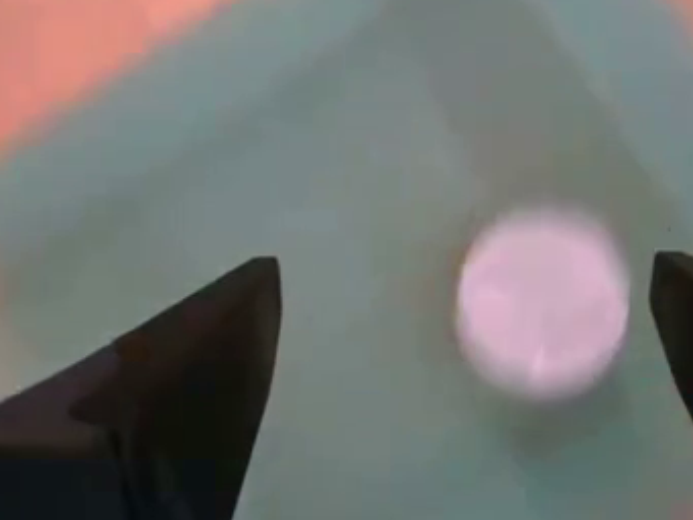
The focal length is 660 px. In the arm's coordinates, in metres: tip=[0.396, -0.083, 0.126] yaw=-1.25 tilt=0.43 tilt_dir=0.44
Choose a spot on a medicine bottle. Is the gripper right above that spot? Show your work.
Medicine bottle: at (543, 303)
Going straight down, the gripper lands at: (461, 262)
Offset right in the image ~ 0.021 m
Offset up in the image ~ -0.010 m
Image right, in the arm's axes = (cos(yaw), sin(yaw)) = (cos(-1.25), sin(-1.25)) = (0.315, -0.949)
Image up, in the arm's axes = (-sin(yaw), cos(yaw)) = (0.949, 0.315)
Move = offset right * image right + offset up * image up = 0.021 * (0.315, -0.949) + (-0.010) * (0.949, 0.315) = (-0.003, -0.023) m
Goal = tip + move = (0.396, -0.083) + (-0.003, -0.023) = (0.393, -0.106) m
Distance to move = sqrt((-0.003)**2 + (-0.023)**2) = 0.023 m
Lined up (within 0.02 m)? 0.023 >= 0.02, so no
